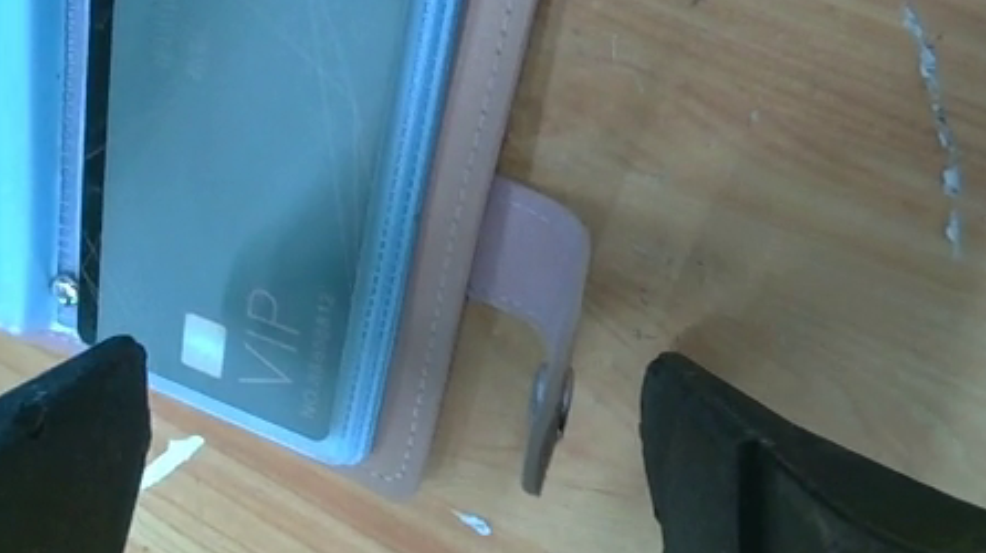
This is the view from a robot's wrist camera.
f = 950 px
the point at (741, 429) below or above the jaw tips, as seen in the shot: below
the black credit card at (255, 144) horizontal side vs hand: left
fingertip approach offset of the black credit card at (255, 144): 2.8 centimeters
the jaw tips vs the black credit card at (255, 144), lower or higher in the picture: lower
